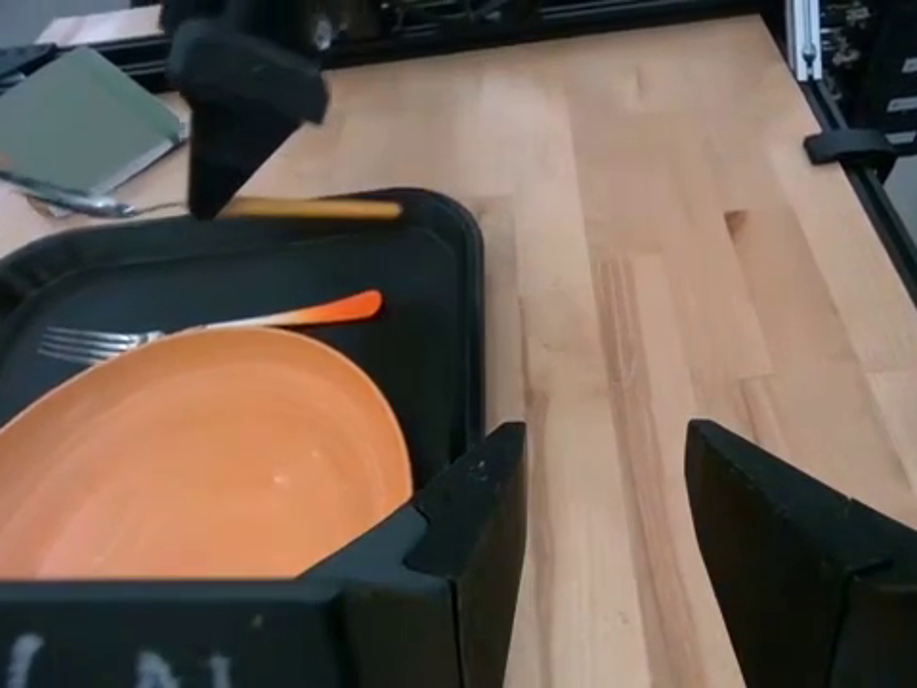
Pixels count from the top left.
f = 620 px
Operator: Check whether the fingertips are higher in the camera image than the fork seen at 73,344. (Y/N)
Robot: N.
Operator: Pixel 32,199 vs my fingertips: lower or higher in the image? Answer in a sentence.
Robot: In the image, pixel 32,199 appears higher than the fingertips.
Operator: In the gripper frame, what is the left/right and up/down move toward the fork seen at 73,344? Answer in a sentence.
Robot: The gripper should go 32.2 centimetres to the left and 7.8 centimetres down.
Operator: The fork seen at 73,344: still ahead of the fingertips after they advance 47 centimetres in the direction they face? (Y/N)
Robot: N
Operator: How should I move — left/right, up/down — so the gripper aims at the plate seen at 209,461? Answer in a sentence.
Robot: The planar move that aligns the end effector with the plate is 19.6 centimetres to the left and 11.5 centimetres down.
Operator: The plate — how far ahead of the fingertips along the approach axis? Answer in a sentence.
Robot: Along where the gripper points, the separation between its tips and the plate is 19.5 centimetres.
